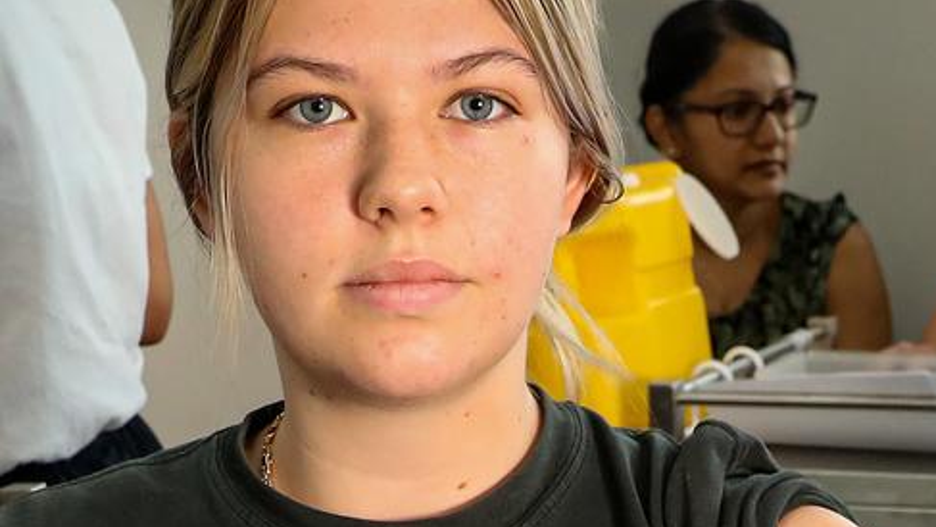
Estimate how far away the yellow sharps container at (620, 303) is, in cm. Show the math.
Edge pixels: (631, 164), (631, 428)
Actual size ≈ 31.5 cm
Apparent size = 428 − 164 = 264 px
Focal length ≈ 1790 px
Depth = focal length × actual size / apparent size = 1790 × 31.5 / 264 = 213.6 cm
